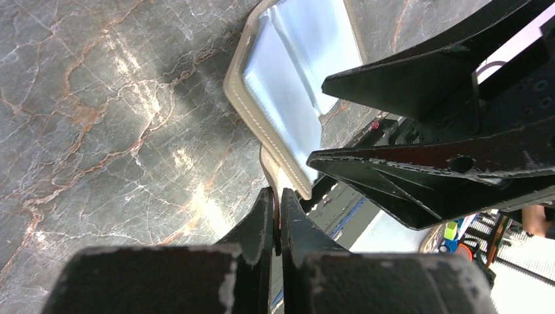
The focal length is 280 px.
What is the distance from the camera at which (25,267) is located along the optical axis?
130mm

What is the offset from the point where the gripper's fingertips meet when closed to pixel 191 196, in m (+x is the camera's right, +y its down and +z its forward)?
(-0.056, 0.006, 0.032)

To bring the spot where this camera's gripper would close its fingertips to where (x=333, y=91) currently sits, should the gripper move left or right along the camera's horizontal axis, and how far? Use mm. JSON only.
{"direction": "right", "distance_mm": 38}

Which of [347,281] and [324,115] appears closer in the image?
[347,281]

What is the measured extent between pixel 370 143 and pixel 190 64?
236 mm

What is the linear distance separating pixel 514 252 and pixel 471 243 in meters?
0.389

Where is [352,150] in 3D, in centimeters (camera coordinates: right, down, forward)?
(3.8, -0.4, 15.4)

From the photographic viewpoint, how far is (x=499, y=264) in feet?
10.156

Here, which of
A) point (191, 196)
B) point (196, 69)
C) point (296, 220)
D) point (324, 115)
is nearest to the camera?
point (296, 220)

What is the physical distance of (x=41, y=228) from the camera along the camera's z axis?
0.427 ft

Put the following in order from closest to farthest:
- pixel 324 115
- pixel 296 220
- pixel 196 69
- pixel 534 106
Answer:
pixel 296 220
pixel 534 106
pixel 196 69
pixel 324 115

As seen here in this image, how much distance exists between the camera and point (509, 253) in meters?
3.013

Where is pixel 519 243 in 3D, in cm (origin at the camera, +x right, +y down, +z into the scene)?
(253.5, 90.7, 300.1)

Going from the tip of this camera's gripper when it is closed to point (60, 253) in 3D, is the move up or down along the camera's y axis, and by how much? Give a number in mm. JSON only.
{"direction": "down", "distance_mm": 29}

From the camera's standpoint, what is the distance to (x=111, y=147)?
0.141 metres

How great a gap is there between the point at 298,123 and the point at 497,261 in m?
3.938

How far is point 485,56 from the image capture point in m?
0.154

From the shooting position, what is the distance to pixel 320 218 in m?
0.298

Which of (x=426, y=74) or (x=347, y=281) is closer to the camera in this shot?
(x=347, y=281)

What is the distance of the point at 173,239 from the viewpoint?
181mm

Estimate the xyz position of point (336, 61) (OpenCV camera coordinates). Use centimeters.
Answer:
(4.5, -8.1, 23.4)

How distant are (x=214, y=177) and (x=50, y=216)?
0.087 meters

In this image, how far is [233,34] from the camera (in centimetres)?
17.0

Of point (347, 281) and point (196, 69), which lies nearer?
point (347, 281)

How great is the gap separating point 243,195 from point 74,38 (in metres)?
0.136

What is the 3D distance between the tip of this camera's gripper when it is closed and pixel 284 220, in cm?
5.1
